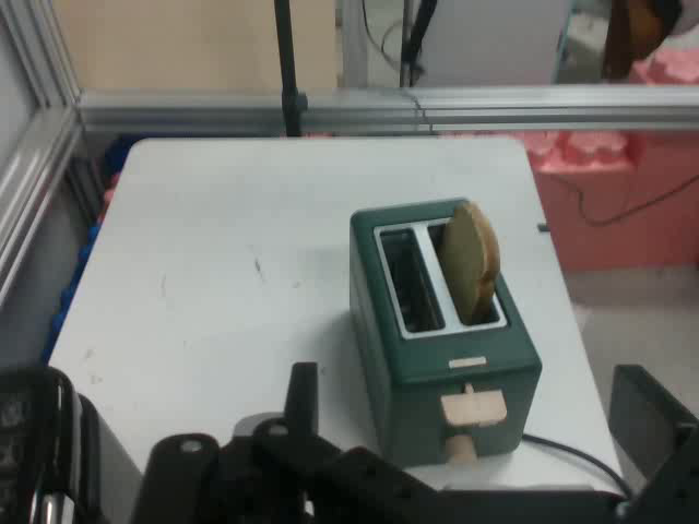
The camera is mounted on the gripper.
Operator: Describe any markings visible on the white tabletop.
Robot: The white tabletop has a few small dark scuff marks on its left side.
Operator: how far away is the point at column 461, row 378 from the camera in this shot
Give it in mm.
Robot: 534
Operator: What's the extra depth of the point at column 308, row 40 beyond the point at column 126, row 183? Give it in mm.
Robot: 191
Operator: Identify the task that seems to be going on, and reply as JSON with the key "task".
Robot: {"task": "toasting bread"}
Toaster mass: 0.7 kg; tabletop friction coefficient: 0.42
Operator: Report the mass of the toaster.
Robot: The toaster has a mass of 0.7 kg.
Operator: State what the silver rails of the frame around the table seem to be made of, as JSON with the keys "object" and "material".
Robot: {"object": "frame rails", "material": "metal, likely aluminium"}
